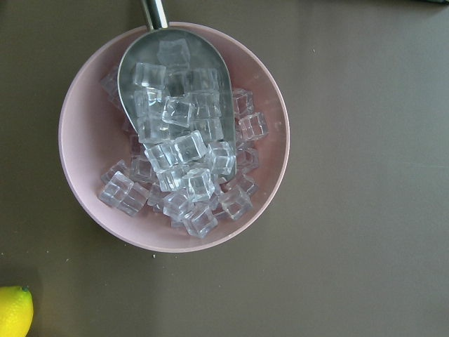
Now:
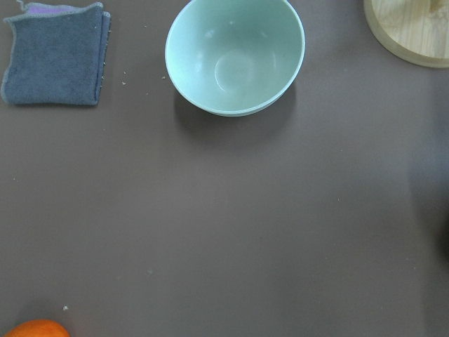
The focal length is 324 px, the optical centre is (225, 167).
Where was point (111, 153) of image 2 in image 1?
out of view
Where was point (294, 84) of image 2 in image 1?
out of view
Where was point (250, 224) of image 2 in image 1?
out of view
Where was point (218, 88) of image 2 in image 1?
out of view
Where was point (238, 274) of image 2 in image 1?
out of view
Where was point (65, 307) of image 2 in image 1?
out of view
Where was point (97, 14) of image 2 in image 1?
out of view
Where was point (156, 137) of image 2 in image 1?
out of view
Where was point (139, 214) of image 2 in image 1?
out of view
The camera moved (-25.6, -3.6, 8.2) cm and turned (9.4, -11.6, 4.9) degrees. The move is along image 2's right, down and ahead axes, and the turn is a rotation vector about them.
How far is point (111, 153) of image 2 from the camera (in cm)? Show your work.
Same point in image 1: out of view, so can't triangulate
Depth ≈ 37.3 cm
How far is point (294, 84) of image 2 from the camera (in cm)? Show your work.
Same point in image 1: out of view, so can't triangulate
Depth ≈ 35.3 cm
